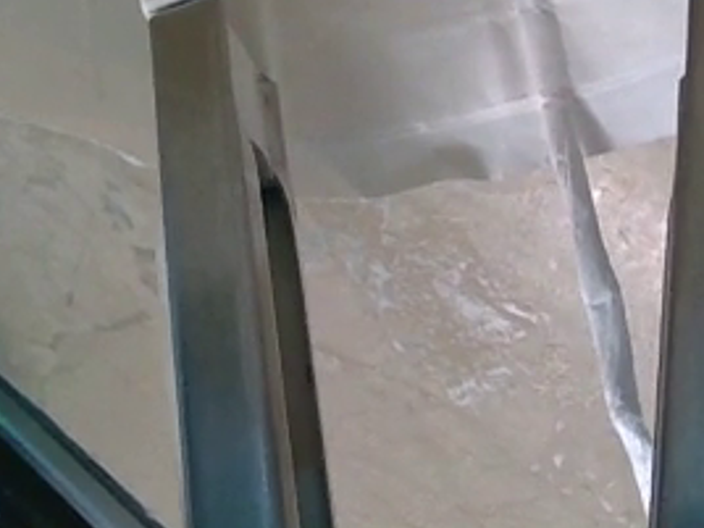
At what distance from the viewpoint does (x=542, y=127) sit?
21.8cm

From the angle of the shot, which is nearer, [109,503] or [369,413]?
[369,413]

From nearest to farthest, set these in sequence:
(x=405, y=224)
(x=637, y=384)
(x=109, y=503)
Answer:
(x=637, y=384), (x=405, y=224), (x=109, y=503)

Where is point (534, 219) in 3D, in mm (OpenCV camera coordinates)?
(42, -10, 231)

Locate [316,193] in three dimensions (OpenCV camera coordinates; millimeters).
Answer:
(-8, -18, 266)

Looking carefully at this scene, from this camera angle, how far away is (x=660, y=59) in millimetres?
199

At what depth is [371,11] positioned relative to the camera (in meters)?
0.227

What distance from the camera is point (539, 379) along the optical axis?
247 millimetres

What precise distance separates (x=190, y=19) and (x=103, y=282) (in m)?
0.256

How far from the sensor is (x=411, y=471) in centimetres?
28.6

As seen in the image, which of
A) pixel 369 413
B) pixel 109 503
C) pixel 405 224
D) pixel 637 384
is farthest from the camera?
pixel 109 503

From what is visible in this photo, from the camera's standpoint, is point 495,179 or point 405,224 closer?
point 495,179

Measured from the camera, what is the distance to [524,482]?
0.858 ft

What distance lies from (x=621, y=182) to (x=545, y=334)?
0.045m

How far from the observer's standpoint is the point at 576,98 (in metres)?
0.211

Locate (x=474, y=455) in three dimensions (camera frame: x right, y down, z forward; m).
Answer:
(0.032, 0.050, 0.269)

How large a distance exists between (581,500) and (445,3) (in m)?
0.124

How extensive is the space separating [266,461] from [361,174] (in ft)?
0.560

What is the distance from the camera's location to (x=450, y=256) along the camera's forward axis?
0.250 metres

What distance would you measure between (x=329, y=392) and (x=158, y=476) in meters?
0.098

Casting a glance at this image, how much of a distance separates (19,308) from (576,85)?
24.3cm

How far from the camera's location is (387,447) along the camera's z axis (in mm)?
289
